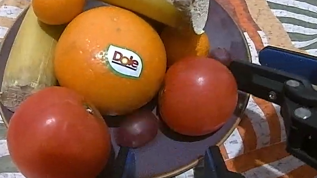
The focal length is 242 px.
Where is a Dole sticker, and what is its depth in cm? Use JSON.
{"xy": [110, 59], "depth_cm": 11.4}
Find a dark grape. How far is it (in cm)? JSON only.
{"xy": [137, 131], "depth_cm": 13.7}
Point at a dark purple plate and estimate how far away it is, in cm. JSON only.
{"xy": [170, 157], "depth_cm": 13.6}
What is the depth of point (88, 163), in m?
0.094
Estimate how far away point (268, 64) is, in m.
0.163
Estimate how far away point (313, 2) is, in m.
0.287
